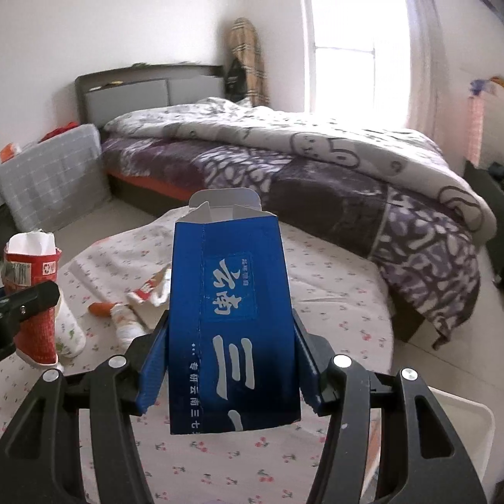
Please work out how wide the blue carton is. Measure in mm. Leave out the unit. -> 53
